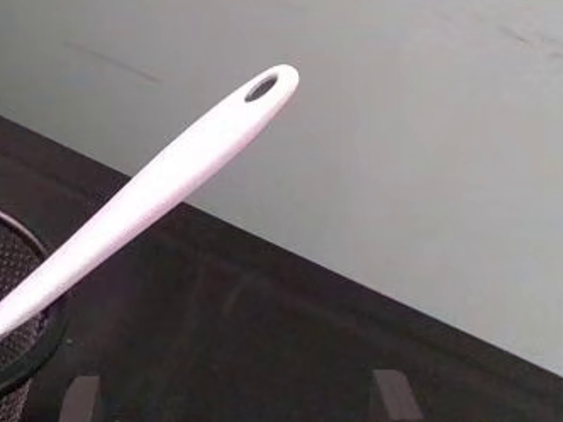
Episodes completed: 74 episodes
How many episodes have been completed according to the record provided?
A total of 74 episodes have been completed.
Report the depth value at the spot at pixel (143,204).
0.175 m
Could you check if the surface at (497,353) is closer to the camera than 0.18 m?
no
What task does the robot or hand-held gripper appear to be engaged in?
It appears to be approaching or handling a utensil with a white handle, although the exact task is not clear.
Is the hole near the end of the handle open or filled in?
The hole is open.
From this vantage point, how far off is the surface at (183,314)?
0.350 m
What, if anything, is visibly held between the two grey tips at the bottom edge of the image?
Nothing is visibly held between the two grey tips.
